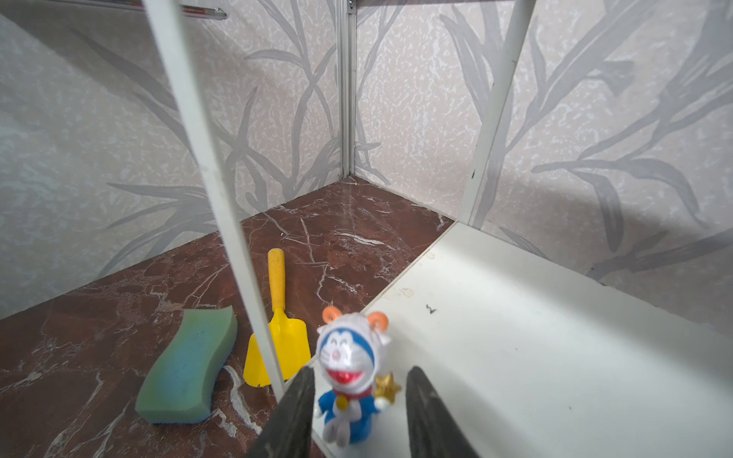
**Would nudging the green sponge leftward in the camera's view give it more room from the figurine?**
Yes.

**If this photo were placed immediately to the left of another photo, would the green sponge be closer to the join than to this photo's outer edge?**
No.

**Which of the yellow shovel or the figurine could the wrist camera touch with a shorter straight move?**
The figurine.

**If the only one of the green sponge and the figurine left unmoved is the one nearest the lens, is the figurine left unmoved?**
Yes.

